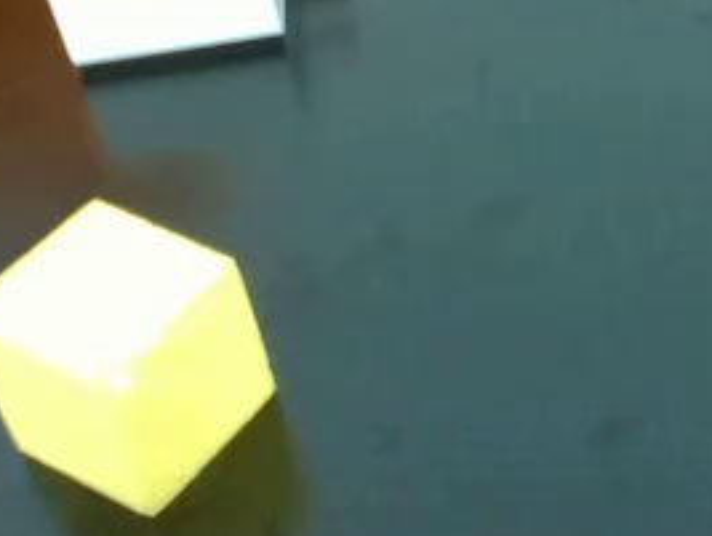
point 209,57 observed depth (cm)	40.0
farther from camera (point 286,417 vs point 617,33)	point 617,33
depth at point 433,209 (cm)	34.6
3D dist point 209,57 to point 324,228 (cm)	7.4
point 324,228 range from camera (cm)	34.7
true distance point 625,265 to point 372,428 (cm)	6.3
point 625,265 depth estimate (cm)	32.4
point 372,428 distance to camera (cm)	30.4
